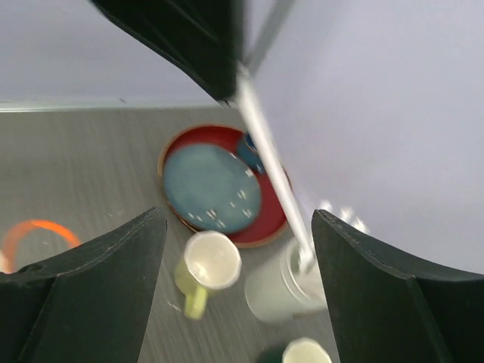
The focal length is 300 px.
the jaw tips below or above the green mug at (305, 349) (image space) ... above
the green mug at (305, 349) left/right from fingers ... right 9 cm
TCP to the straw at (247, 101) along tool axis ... 6 cm
